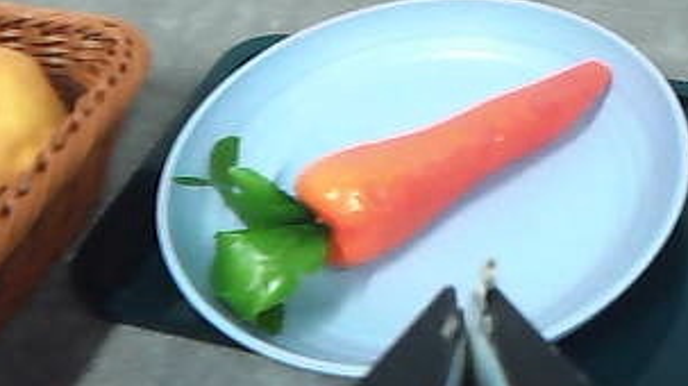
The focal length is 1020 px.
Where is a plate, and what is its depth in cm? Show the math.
Position in the image: (577, 216)
Edges: (156, 229), (685, 131)
Size in pixels = √((685 − 156)² + (229 − 131)²) = 538 px
Real size ≈ 19.4 cm
Depth = focal length × real size / size in pixels = 1020 × 19.4 / 538 = 36.8 cm
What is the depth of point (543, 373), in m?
0.103
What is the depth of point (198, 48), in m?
0.500
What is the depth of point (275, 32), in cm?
50.2
